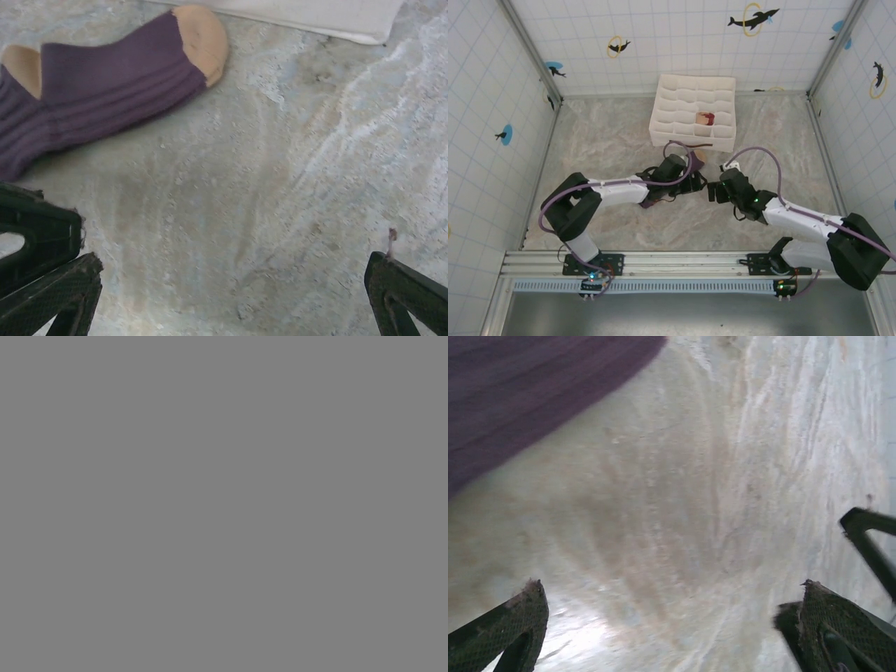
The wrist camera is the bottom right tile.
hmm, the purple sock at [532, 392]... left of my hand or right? left
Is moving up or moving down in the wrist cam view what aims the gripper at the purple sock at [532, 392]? up
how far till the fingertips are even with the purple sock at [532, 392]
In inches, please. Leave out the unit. 1.7
